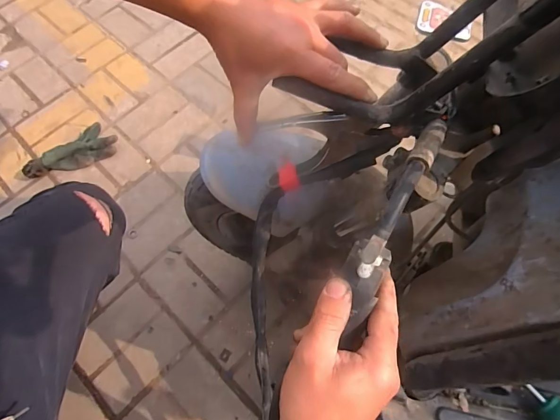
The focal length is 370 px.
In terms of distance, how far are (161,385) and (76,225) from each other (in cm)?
41.9

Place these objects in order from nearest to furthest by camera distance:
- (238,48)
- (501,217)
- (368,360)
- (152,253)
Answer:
(368,360) → (238,48) → (501,217) → (152,253)

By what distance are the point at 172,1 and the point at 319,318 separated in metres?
0.257

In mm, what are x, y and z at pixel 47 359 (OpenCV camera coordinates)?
(-277, 179, 443)

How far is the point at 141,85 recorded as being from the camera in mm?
1060

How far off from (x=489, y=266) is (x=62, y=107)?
111.5 centimetres

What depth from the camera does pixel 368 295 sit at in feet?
0.873

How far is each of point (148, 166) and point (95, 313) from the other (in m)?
0.371

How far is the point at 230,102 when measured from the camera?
1027mm

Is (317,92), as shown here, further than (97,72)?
No

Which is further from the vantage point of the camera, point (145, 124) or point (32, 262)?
point (145, 124)

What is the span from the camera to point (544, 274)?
28.1 centimetres

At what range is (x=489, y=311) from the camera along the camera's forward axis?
1.035 ft

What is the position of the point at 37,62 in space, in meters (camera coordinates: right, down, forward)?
(-0.729, -0.443, 1.115)

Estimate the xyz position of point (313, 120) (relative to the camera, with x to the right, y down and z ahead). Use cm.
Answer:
(3.1, -8.3, 34.4)

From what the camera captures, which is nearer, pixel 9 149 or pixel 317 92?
pixel 317 92

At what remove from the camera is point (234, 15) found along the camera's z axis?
0.289 meters

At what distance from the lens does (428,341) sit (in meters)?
0.379

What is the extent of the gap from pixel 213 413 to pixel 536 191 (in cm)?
66.1

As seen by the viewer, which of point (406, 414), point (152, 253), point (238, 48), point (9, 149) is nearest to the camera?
point (238, 48)

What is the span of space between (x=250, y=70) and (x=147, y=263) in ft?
2.106

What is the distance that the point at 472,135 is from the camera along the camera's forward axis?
0.309 meters

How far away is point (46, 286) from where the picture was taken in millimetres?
453
